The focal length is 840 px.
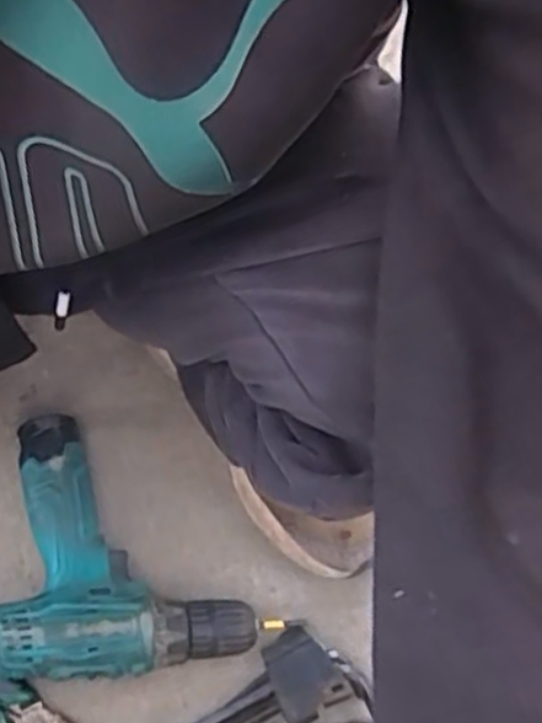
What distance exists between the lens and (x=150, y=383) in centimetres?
70.4

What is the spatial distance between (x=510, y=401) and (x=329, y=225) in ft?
0.419

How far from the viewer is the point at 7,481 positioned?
645mm

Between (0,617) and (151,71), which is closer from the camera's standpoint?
(151,71)

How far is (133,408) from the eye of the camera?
692 millimetres

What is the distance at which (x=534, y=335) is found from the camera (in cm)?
19.3

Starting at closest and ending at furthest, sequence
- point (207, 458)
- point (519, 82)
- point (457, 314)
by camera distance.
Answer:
1. point (519, 82)
2. point (457, 314)
3. point (207, 458)

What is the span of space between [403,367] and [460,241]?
4.0 cm

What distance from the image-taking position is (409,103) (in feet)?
0.806

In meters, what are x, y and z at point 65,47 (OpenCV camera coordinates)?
(-0.059, -0.090, 0.240)

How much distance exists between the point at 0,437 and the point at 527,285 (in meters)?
0.547

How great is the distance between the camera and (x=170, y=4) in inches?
8.63

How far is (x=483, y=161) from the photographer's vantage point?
210 mm

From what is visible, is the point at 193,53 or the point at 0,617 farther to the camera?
the point at 0,617

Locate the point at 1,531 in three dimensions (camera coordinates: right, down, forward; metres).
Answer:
(-0.207, 0.131, 0.625)

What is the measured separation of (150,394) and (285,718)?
0.900ft

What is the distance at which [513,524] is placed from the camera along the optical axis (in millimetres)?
206

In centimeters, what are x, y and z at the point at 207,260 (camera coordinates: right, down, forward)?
(-2.8, -4.3, 36.1)

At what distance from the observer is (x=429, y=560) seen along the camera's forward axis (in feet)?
0.763

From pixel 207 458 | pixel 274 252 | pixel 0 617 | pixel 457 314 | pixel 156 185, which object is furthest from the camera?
pixel 207 458

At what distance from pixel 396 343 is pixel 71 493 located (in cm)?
42.0

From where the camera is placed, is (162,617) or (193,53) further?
(162,617)

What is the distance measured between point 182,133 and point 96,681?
1.505 feet
